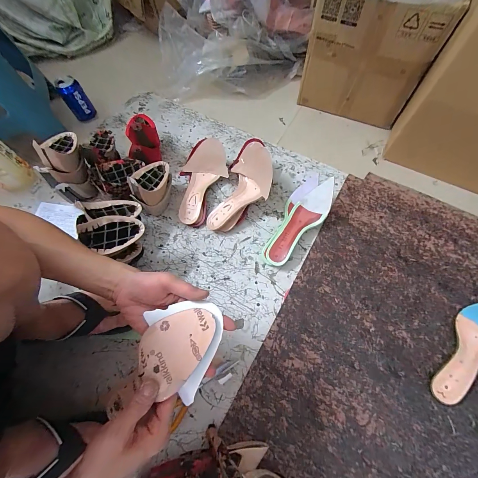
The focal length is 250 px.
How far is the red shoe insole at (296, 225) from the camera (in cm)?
58.1
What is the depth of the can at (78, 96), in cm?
74.2
